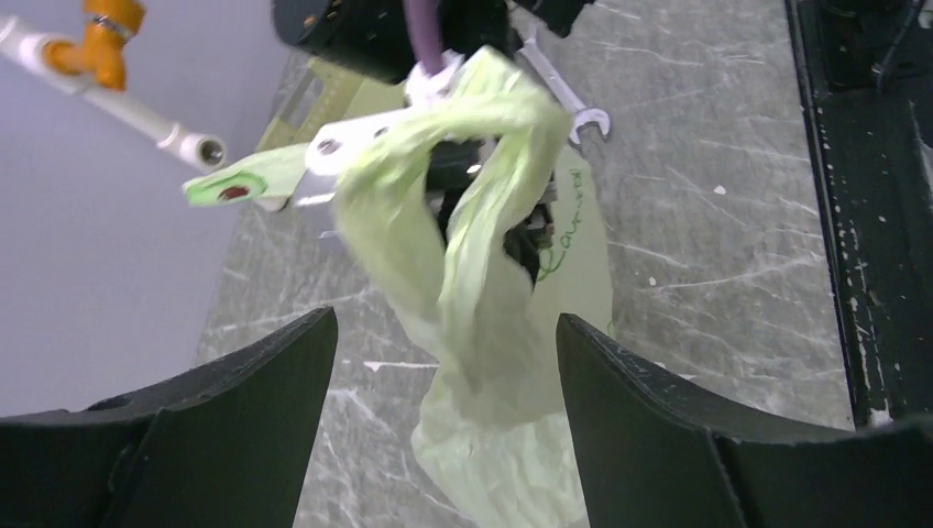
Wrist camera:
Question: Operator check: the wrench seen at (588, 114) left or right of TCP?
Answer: My answer: right.

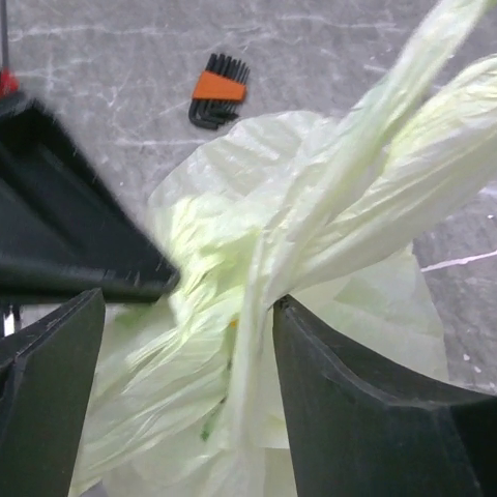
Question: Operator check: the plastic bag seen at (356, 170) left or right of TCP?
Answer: My answer: right.

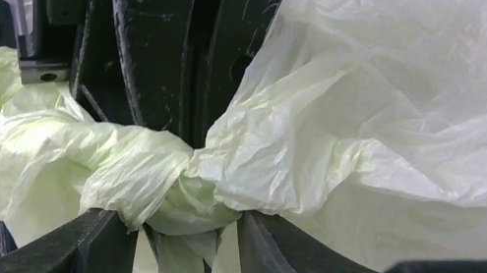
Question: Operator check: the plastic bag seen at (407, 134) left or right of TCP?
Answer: My answer: right.

